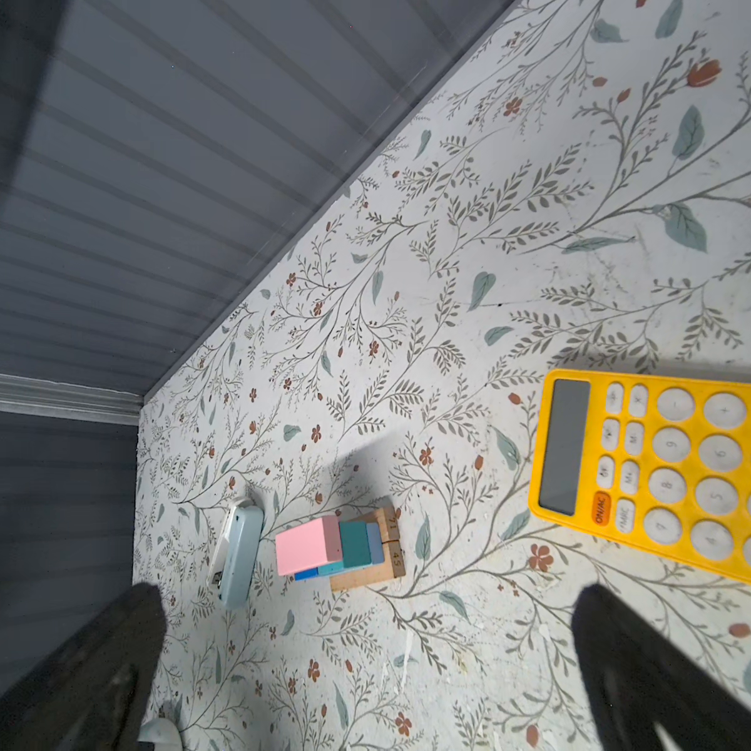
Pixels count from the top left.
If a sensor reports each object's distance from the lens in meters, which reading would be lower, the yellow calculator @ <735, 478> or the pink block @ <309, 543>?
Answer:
The yellow calculator
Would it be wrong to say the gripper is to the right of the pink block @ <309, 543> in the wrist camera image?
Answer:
No
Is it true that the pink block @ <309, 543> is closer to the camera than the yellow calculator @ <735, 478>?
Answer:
No
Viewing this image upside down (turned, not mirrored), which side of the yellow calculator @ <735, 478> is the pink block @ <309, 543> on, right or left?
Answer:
Right
